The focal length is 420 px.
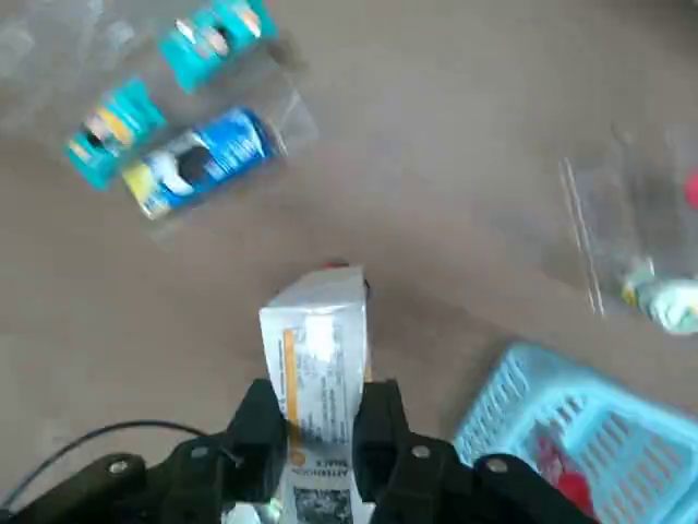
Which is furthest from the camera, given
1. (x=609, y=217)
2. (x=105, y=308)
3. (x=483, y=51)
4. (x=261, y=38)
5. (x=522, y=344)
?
(x=105, y=308)

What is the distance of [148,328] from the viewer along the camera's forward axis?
66.9 cm

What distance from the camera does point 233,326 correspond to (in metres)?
0.656

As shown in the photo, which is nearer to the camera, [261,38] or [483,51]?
[261,38]

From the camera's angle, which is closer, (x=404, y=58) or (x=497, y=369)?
(x=404, y=58)

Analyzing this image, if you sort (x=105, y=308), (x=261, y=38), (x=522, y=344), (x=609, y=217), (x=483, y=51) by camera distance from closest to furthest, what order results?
(x=261, y=38) → (x=483, y=51) → (x=609, y=217) → (x=522, y=344) → (x=105, y=308)

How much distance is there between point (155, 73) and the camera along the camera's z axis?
569mm

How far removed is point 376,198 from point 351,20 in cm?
22.8

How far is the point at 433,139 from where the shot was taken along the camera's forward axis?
0.563m

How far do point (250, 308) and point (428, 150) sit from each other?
34.9 cm

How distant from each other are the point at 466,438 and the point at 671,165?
0.469 m

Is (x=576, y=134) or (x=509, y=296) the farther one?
(x=509, y=296)

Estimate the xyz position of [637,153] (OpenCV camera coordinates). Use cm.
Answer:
(37.2, -14.8, 54.6)

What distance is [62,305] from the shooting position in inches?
26.46

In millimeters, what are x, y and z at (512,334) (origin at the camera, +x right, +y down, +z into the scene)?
(236, 101, 622)

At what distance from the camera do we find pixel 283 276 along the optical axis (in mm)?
629

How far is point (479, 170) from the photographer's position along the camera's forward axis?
56.8 cm

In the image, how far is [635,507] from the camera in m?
0.523

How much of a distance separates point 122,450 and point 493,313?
0.674 m

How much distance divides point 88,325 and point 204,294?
20.9 cm

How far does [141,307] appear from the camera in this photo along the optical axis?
0.662 metres

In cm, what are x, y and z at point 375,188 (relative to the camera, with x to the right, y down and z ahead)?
(3.2, -10.8, 58.5)

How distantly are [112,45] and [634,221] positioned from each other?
746 millimetres
